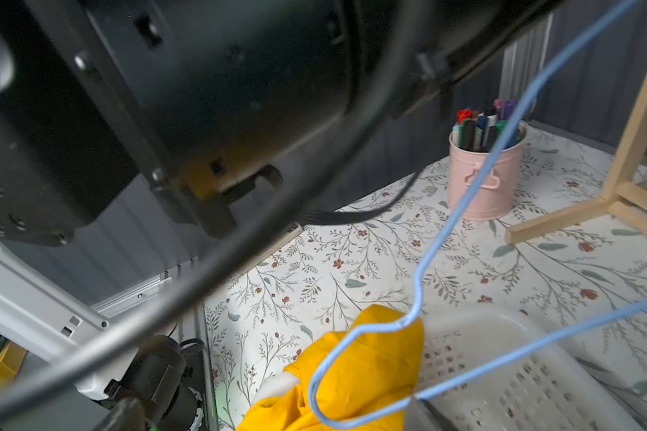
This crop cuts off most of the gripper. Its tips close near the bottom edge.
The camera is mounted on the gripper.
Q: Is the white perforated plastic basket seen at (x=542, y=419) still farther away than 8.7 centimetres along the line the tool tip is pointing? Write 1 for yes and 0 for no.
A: 1
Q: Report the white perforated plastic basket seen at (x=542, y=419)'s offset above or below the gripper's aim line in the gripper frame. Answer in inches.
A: Down by 6.1 inches
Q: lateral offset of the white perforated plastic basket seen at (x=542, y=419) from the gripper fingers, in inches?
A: Right by 8.7 inches
